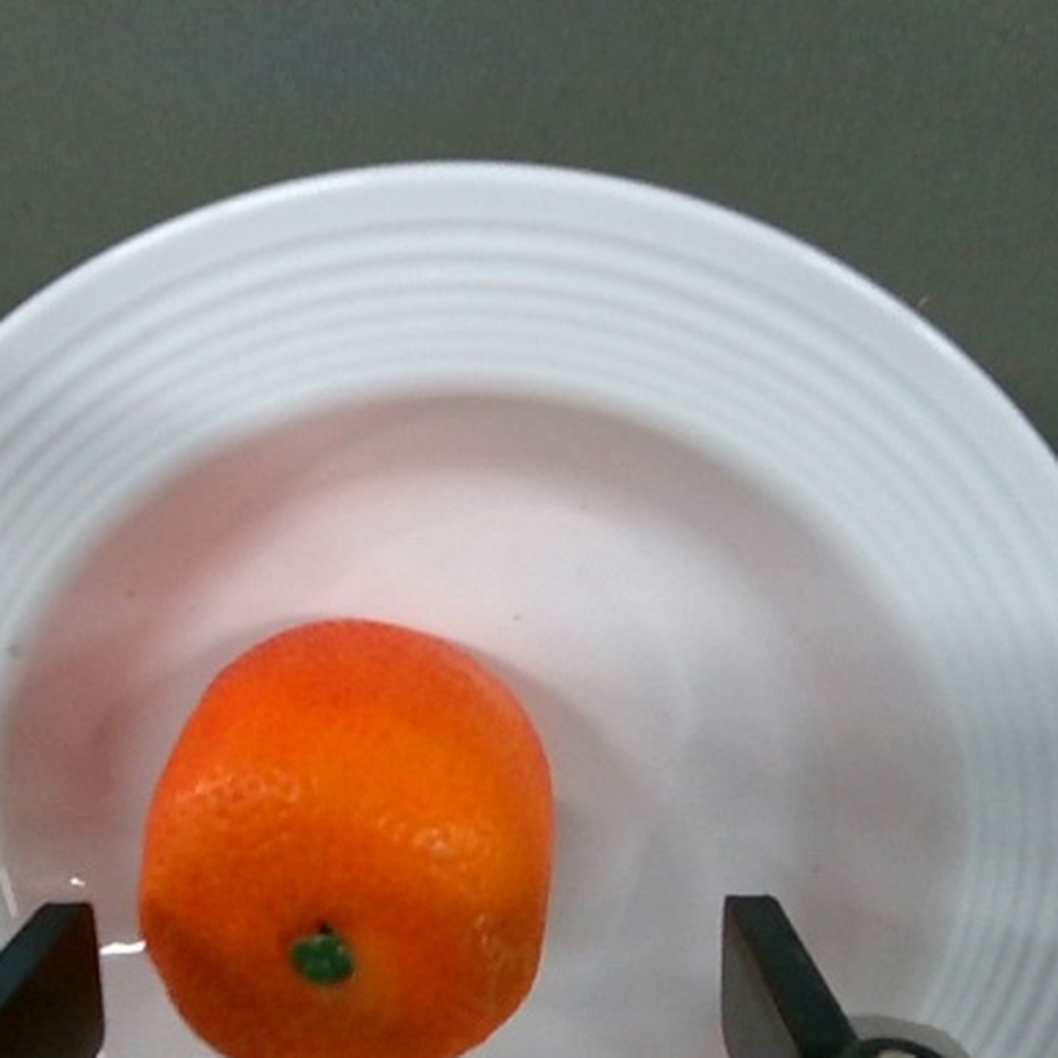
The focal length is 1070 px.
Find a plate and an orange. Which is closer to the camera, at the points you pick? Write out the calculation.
Plate: pixel (568, 422), depth ≈ 16.3 cm
Orange: pixel (348, 841), depth ≈ 13.8 cm
Depths: 13.8 < 16.3
Closer to the camera: orange
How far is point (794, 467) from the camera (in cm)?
15.9
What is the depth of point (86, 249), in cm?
18.1
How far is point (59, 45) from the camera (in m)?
0.172
